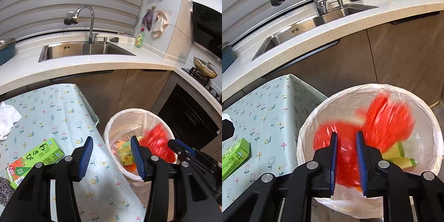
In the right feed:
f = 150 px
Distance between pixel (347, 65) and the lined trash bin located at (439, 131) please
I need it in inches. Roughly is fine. roughly 16 inches
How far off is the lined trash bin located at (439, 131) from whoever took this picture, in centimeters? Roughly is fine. roughly 19 centimeters
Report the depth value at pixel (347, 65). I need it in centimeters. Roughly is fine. roughly 53 centimeters
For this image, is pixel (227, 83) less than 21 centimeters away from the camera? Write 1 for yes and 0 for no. 0
